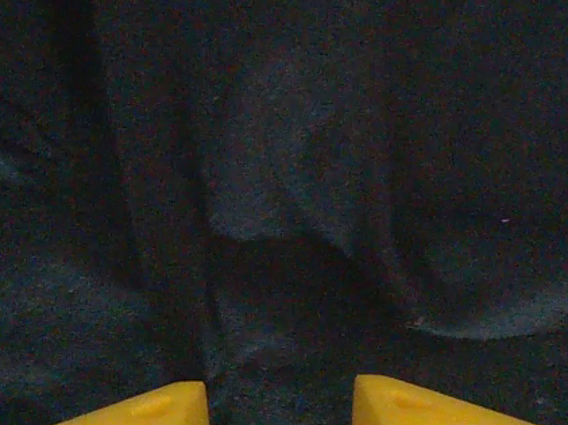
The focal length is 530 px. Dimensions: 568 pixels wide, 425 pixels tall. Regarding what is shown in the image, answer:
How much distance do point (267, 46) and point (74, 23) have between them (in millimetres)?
32

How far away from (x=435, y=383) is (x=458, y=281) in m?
0.024

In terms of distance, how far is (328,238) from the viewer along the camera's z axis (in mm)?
101

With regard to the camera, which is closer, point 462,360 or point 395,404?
point 395,404

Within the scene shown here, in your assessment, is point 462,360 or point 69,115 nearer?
point 69,115

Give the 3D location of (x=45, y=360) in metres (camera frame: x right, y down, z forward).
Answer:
(-0.044, 0.027, 0.097)

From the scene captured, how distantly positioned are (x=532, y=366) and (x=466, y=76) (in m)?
0.065

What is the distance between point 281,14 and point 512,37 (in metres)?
0.045

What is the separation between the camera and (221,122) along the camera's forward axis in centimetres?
9.3

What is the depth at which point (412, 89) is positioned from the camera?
0.098 m

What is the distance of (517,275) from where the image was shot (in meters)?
0.107

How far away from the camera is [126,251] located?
0.312 feet

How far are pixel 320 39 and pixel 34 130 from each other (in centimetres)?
5.1

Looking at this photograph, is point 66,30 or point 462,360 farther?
point 462,360

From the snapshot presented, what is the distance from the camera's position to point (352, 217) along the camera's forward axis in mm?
100

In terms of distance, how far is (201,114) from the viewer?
92 mm

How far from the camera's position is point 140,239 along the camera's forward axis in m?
0.095

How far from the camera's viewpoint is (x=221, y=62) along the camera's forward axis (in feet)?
0.300

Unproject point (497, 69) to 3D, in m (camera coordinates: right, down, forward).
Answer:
(0.041, -0.027, 0.101)

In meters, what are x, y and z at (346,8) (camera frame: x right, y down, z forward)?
(0.011, -0.036, 0.092)

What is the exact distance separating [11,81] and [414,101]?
7.0cm
